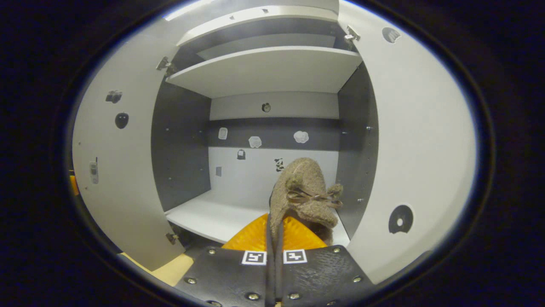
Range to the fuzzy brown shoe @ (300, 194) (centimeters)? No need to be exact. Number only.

13

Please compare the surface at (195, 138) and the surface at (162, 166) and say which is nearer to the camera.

surface at (162, 166)

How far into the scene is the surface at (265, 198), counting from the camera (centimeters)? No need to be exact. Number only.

48

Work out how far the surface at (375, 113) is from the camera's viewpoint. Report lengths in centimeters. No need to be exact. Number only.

18

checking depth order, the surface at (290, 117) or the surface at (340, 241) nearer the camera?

surface at (340, 241)

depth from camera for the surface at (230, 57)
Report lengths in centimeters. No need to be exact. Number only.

20

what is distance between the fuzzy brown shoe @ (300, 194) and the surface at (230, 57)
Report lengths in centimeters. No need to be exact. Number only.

31

